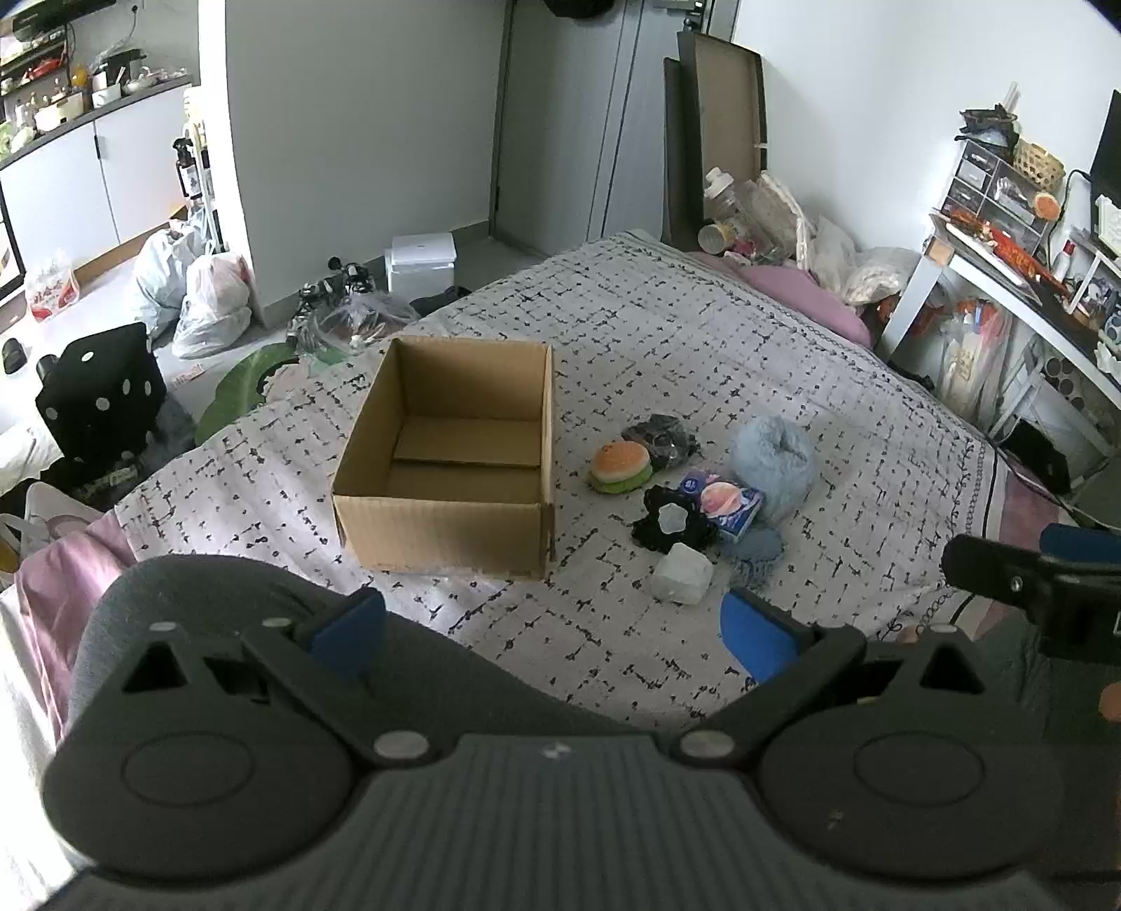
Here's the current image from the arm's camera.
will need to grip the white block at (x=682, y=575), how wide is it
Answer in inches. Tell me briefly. Roughly 1.8 inches.
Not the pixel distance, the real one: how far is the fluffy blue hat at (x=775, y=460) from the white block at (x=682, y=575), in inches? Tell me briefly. roughly 5.3 inches
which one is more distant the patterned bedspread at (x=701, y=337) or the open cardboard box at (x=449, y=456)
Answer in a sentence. I think the patterned bedspread.
